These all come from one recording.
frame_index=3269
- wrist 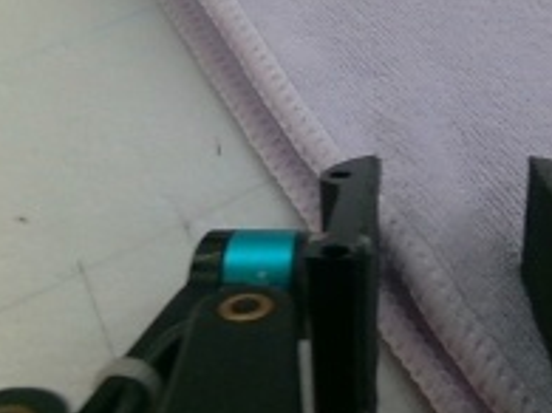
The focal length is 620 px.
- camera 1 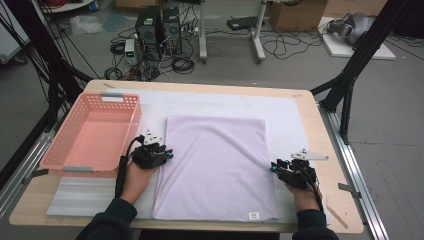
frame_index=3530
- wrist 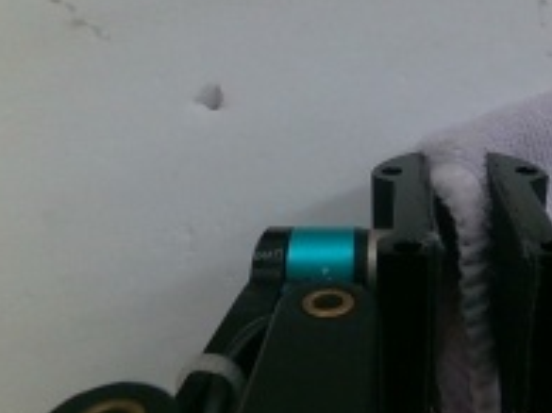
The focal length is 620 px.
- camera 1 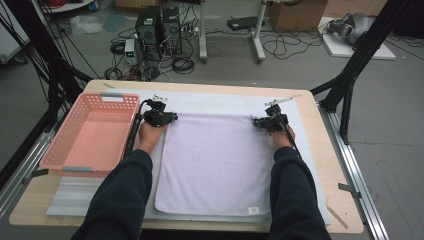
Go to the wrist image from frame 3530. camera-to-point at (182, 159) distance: 122 millimetres
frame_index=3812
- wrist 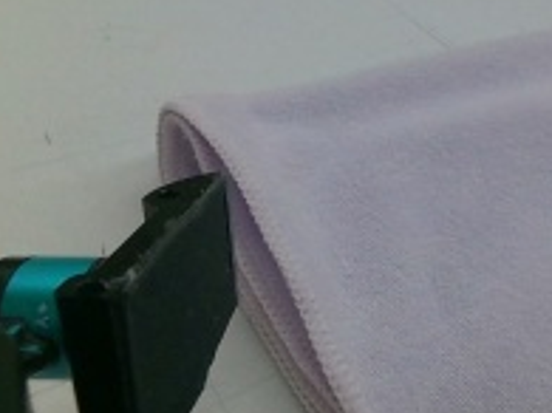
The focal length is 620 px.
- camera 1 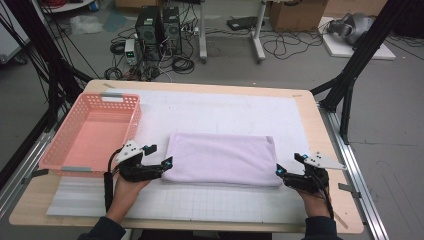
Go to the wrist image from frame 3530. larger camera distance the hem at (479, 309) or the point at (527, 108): the point at (527, 108)
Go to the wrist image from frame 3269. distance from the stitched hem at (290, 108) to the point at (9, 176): 60 millimetres
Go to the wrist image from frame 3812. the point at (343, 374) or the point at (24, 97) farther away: the point at (24, 97)
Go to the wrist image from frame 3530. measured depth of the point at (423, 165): 97 millimetres
